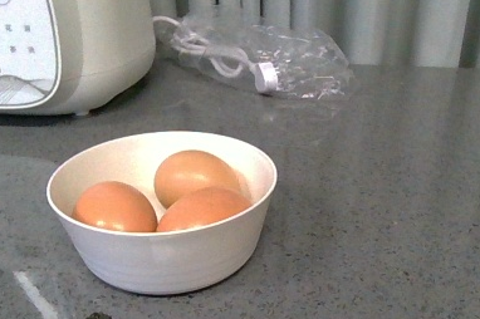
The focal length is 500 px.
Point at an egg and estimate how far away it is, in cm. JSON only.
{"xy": [111, 205], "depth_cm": 24.8}
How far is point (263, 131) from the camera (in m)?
0.448
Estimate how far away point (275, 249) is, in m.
0.290
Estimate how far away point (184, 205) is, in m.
0.245
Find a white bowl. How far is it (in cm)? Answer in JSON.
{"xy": [186, 260], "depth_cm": 23.2}
